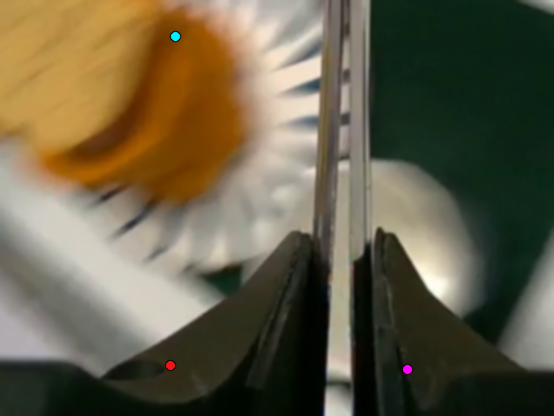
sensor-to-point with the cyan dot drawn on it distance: 33 cm.
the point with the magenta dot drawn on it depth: 8 cm.
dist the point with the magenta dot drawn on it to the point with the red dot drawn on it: 3 cm.
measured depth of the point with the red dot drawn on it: 8 cm.
